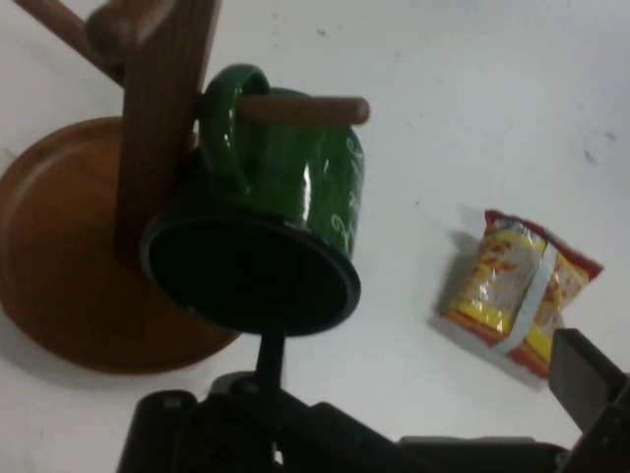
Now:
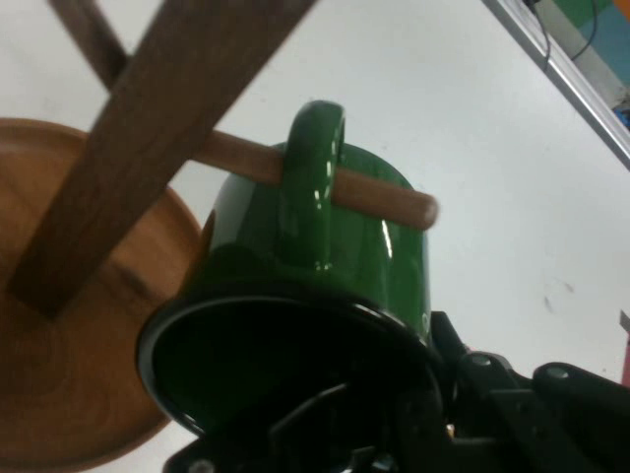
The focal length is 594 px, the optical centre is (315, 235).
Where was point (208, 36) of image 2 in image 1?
[166, 39]
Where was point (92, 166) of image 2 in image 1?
[131, 142]
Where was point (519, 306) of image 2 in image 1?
[557, 167]
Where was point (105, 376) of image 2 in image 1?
hidden
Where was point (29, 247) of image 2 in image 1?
[115, 212]
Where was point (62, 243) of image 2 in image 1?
[134, 202]
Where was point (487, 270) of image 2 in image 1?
[520, 141]
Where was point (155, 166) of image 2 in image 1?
[170, 131]
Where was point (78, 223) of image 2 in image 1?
[138, 184]
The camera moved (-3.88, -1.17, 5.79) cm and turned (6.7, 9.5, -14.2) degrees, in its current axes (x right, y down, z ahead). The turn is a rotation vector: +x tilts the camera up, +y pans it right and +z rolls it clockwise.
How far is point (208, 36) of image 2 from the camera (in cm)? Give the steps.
Match in image 1: (166, 39)
Lens distortion: small
Corrected for the turn = (166, 39) rotated by (-6.7, -9.5, 14.2) degrees = (110, 62)
Parallax in x = 110 - 208 = -98 px
Pixels from centre = 110 - 315 = -205 px
Depth = (focal length * move right - pixels from centre * move ahead) / parallax = (594 * (-3.88) - (-205) * 5.79) / (-98) = (-2304.72 - (-1186.95)) / (-98) = -1117.77 / (-98) = 11.4 cm
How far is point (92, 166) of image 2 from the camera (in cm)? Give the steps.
Match in image 1: (131, 142)
Lens distortion: small
Corrected for the turn = (131, 142) rotated by (-6.7, -9.5, 14.2) degrees = (43, 151)
Parallax in x = 43 - 92 = -49 px
Pixels from centre = 43 - 315 = -272 px
Depth = (focal length * move right - pixels from centre * move ahead) / parallax = (594 * (-3.88) - (-272) * 5.79) / (-49) = (-2304.72 - (-1574.88)) / (-49) = -729.84 / (-49) = 14.9 cm
